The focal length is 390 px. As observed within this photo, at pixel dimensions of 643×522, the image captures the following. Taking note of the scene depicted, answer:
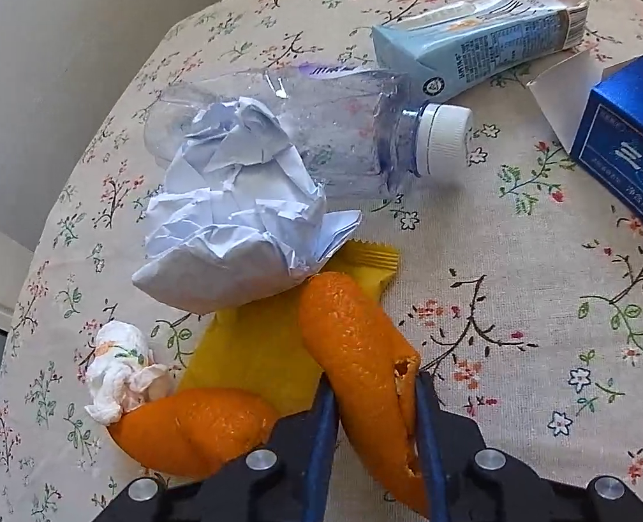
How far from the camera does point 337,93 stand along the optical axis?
0.515 feet

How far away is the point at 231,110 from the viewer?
0.460 feet

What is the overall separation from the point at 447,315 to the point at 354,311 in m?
0.05

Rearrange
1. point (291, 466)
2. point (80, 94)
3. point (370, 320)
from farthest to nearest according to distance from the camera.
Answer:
point (80, 94) > point (370, 320) > point (291, 466)

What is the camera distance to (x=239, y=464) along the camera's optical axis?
0.07m

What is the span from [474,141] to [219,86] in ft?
0.45

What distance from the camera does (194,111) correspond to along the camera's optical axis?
0.641 ft

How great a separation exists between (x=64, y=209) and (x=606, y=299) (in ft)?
1.24

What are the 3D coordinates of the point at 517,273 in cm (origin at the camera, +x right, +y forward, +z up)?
(7.6, 14.1, -0.4)

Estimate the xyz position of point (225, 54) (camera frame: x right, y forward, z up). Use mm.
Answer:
(-82, 281, 167)

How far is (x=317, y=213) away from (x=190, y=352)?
0.318ft

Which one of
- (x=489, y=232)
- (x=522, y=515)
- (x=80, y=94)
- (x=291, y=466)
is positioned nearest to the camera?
(x=522, y=515)

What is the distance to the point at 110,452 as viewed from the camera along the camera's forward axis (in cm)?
17.5

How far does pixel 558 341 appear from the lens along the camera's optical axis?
4.88 inches

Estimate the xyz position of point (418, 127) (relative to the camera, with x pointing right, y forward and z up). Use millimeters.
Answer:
(35, 141, 52)

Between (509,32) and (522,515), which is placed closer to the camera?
(522,515)

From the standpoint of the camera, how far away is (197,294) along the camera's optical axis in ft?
0.43

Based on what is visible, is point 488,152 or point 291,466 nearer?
point 291,466

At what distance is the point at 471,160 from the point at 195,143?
0.397 feet

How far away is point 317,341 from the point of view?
112 millimetres

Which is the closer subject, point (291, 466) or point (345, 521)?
point (291, 466)

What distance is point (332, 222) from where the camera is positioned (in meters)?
0.14

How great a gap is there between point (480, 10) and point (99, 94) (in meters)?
0.51
